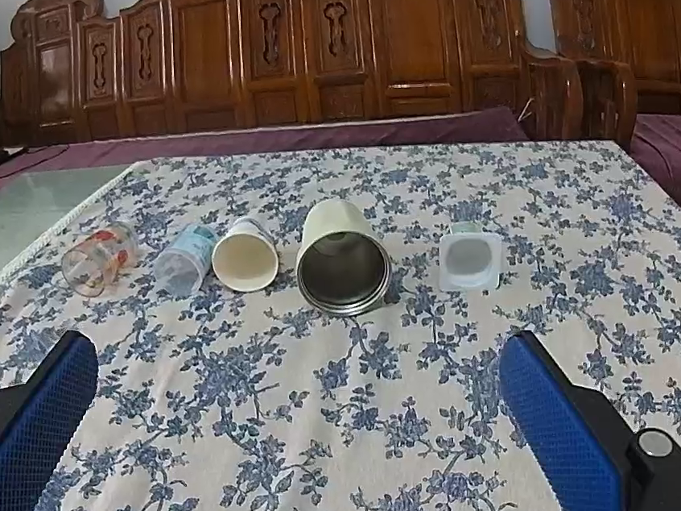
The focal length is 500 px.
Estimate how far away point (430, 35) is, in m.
1.45
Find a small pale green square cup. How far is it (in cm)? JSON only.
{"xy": [469, 259], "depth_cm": 48.0}
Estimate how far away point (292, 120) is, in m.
1.61
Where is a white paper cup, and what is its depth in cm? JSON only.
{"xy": [245, 261], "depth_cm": 54.1}
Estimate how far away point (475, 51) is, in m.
1.42
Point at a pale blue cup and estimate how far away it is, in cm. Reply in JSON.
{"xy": [186, 263], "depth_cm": 53.7}
